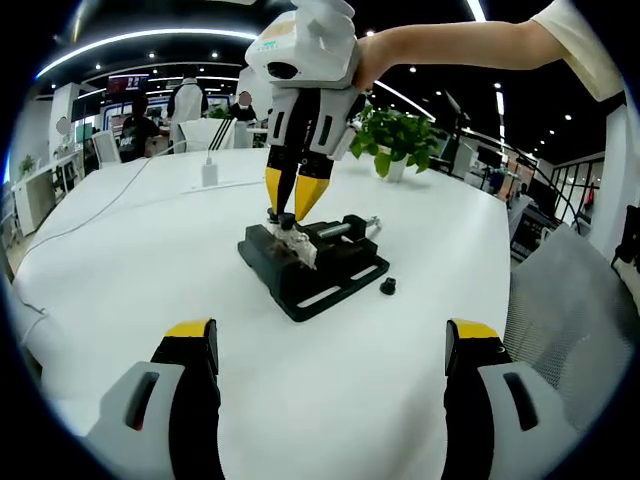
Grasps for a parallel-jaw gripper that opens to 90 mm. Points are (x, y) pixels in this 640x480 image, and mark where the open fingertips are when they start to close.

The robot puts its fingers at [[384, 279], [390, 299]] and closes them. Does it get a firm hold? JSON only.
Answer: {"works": true}

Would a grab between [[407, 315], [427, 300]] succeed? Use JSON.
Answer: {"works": false, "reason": "misses"}

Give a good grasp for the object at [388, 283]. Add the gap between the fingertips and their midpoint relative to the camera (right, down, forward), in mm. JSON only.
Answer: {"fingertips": [[375, 294], [398, 282]], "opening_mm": 42, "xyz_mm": [68, 64, 228]}

